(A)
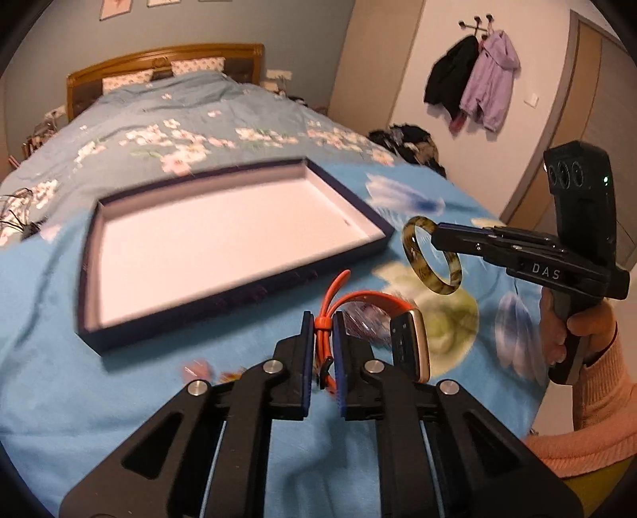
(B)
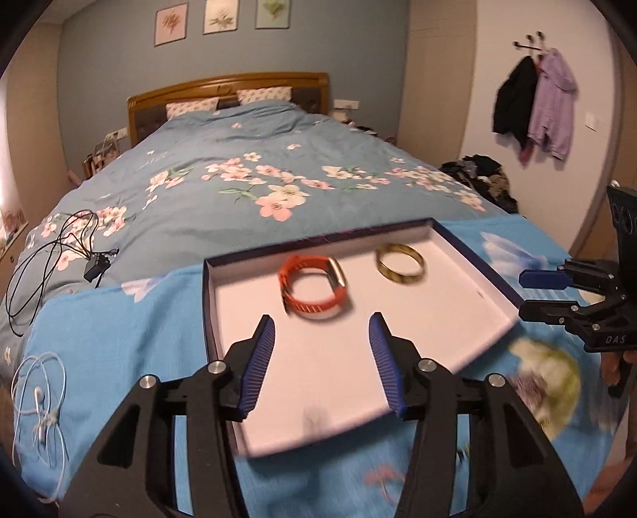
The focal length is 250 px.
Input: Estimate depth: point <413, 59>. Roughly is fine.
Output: 174 cm
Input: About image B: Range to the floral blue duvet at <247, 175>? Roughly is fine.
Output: 59 cm
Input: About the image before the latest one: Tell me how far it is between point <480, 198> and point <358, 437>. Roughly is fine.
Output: 168 cm
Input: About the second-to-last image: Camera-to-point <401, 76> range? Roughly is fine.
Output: 152 cm
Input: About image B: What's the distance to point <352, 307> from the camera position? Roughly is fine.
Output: 23 cm
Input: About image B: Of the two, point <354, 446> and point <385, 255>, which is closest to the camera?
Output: point <354, 446>
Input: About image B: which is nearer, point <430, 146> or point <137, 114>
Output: point <137, 114>
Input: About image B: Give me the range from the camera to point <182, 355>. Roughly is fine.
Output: 17 cm
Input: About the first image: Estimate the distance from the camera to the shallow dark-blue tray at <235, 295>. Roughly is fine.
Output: 17 cm
